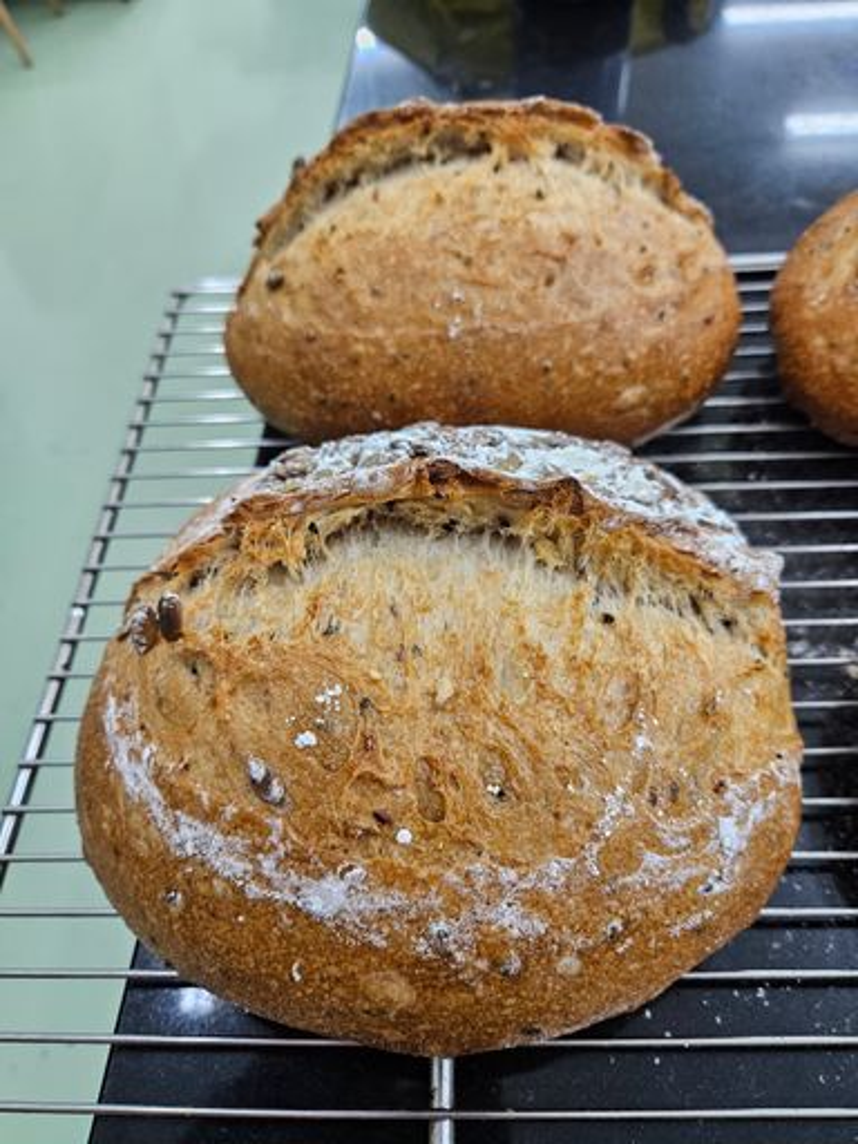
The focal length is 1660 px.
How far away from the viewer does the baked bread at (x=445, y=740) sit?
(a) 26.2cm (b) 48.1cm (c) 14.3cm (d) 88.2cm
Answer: (b)
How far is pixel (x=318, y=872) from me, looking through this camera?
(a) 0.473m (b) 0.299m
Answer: (a)
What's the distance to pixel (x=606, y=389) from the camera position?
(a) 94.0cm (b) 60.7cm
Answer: (b)
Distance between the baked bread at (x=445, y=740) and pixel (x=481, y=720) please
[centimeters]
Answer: 1.2cm
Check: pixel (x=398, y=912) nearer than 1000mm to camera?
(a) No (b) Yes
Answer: (b)
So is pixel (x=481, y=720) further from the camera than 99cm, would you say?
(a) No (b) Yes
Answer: (a)
